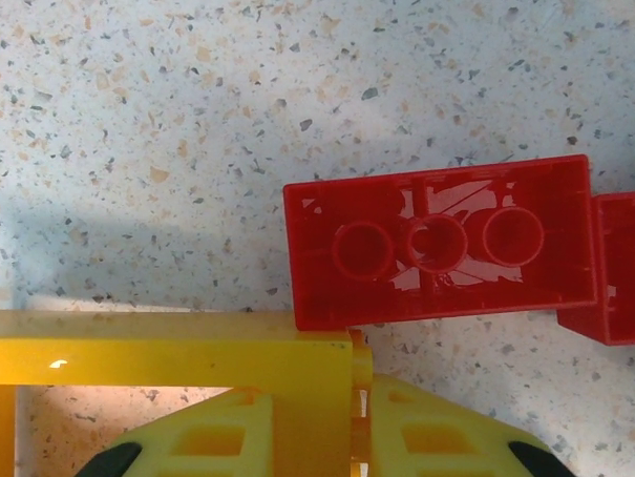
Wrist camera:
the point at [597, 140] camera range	11 cm
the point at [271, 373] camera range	8 cm
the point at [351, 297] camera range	9 cm
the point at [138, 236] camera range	11 cm
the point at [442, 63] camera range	11 cm
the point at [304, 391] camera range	8 cm
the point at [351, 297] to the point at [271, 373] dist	2 cm
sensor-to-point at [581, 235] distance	8 cm
